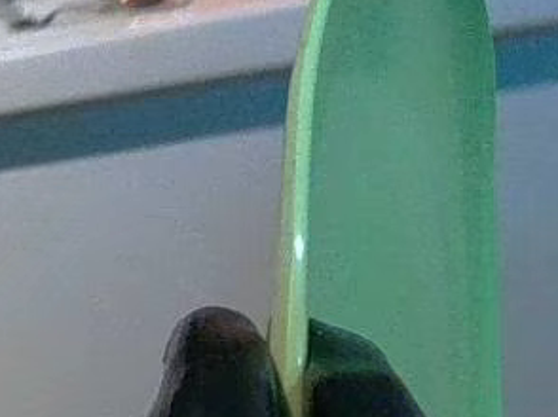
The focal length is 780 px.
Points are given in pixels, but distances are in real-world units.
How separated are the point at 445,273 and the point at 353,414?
13.6 cm

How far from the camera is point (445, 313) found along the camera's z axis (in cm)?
20.2

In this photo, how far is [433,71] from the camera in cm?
18.8

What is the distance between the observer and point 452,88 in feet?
0.645

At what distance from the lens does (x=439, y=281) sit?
199 millimetres

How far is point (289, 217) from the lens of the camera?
9.1 cm

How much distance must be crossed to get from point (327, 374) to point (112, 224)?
0.472m

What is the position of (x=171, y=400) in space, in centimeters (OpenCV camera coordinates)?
(-1.0, 1.8, 7.0)

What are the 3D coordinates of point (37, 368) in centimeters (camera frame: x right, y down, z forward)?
(-19.5, 12.9, 60.4)

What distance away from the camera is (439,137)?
19.6 centimetres

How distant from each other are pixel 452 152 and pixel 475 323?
4.9cm

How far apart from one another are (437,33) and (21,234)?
0.428 metres

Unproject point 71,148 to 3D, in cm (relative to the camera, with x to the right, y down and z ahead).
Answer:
(-13.8, -3.9, 50.9)

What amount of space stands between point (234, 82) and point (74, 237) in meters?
0.166

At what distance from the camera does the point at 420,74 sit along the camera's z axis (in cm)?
18.3

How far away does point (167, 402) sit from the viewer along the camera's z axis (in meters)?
0.070

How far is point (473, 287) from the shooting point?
0.215 meters
